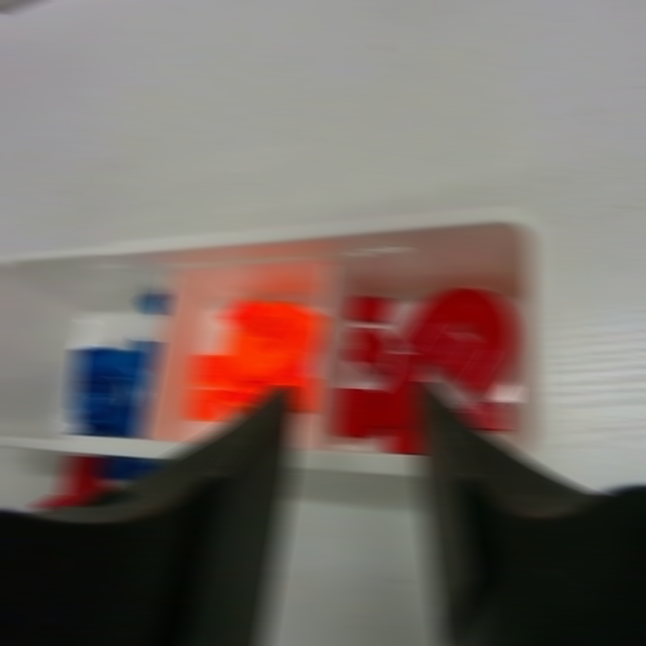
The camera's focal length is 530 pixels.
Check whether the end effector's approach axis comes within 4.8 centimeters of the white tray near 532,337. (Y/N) N
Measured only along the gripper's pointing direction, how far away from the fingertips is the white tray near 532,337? 3.2 centimeters
